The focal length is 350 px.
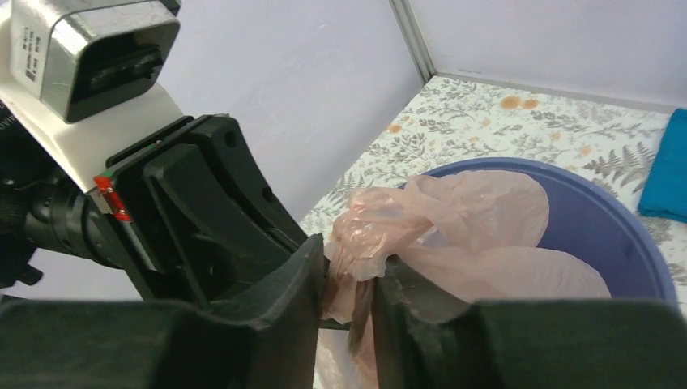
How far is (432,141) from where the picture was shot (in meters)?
0.764

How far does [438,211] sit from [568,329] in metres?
0.093

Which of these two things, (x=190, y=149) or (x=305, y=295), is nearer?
(x=305, y=295)

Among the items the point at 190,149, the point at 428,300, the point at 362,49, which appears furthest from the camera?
the point at 362,49

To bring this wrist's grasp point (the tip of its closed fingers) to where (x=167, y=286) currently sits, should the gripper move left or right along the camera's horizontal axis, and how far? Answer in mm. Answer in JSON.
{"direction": "left", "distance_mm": 82}

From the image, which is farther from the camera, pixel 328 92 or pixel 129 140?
pixel 328 92

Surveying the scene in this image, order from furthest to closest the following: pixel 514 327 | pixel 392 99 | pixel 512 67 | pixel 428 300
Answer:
pixel 392 99 > pixel 512 67 > pixel 428 300 > pixel 514 327

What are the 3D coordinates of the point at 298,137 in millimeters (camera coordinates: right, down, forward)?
(-107, -136, 780)

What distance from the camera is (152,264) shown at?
5.79 inches

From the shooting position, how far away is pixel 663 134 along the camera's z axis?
52.4cm

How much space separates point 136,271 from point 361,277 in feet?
0.338

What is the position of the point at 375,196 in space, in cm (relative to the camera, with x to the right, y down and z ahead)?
(1.0, -0.1, 12.8)

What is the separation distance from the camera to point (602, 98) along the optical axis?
2.050 ft

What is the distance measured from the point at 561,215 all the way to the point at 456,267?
231 millimetres

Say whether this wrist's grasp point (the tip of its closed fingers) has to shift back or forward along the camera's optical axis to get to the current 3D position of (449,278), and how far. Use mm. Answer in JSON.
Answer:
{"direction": "back", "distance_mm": 29}

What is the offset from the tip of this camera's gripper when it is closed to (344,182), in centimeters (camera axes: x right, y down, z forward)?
(-0.4, -5.5, 67.2)

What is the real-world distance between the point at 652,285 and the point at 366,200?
216mm

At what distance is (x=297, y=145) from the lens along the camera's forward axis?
785 mm

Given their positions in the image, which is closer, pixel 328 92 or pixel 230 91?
pixel 230 91

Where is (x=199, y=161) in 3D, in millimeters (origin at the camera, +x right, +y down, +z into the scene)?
(-61, -15, 145)

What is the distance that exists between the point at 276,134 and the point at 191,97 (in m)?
0.184

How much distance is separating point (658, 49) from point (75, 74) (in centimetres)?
70.7

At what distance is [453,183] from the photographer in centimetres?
13.8

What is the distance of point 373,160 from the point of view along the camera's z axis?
2.695 feet

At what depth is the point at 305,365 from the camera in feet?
0.312

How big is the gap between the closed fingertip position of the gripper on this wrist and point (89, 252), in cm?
13.0

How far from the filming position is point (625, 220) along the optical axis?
0.244 m
